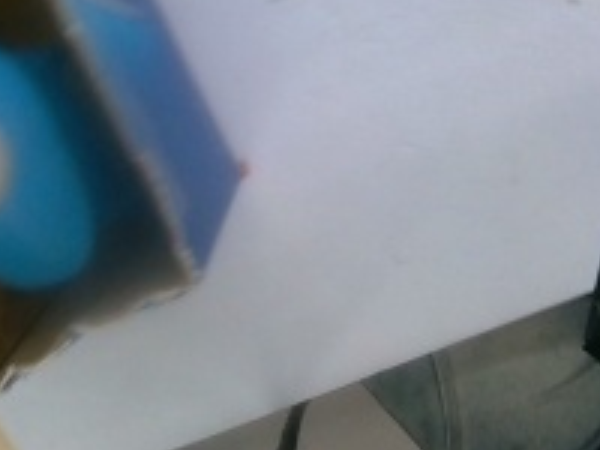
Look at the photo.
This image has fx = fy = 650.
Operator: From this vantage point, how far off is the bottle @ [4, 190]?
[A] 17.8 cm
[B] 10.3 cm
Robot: [A] 17.8 cm
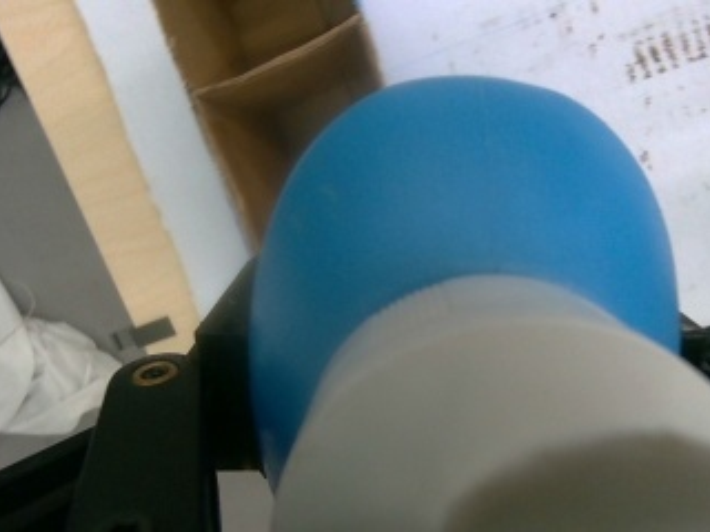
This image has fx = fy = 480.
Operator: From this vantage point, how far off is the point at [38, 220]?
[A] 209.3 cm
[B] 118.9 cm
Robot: [B] 118.9 cm
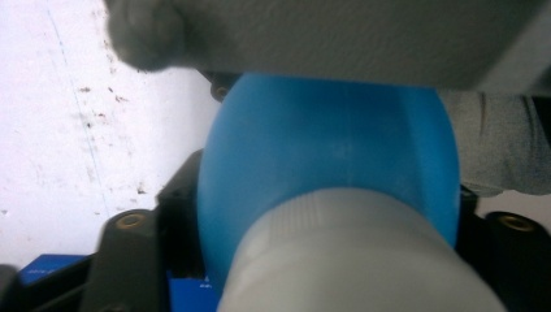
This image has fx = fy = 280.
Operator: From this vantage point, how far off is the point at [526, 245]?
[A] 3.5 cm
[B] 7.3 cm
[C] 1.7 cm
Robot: [B] 7.3 cm
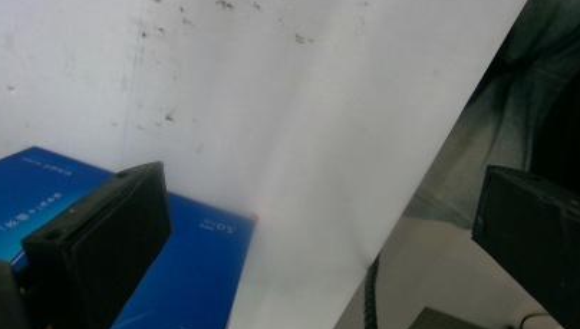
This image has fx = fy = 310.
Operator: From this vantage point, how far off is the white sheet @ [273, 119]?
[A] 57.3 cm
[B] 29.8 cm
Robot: [B] 29.8 cm
